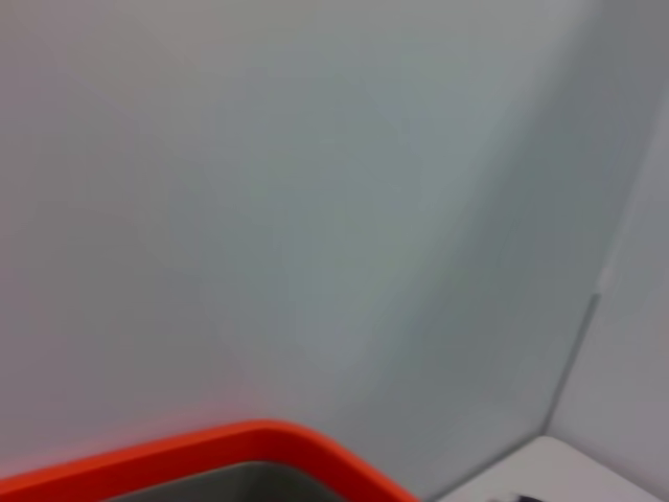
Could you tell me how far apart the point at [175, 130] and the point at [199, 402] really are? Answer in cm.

15.8 cm.

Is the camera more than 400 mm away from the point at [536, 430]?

Yes.

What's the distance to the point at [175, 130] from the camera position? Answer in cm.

30.3 cm.

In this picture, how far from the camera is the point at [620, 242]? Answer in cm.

79.3 cm.

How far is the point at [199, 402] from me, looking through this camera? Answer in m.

0.369 m.

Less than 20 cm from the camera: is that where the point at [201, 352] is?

No.

